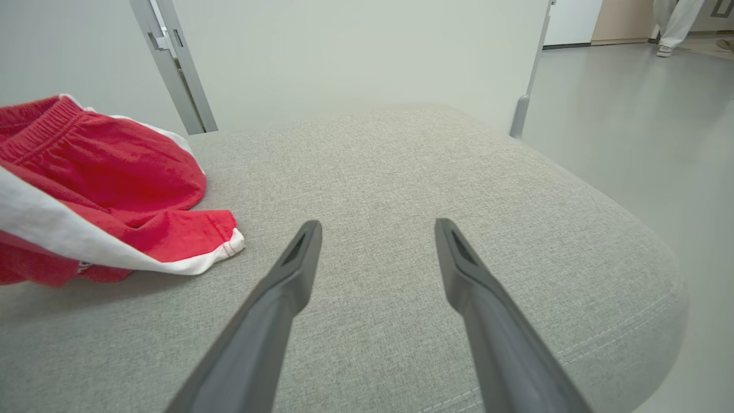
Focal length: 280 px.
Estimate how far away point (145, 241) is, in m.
0.215
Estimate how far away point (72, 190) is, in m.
0.213
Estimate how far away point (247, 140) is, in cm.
40.9
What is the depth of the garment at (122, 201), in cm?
23.7
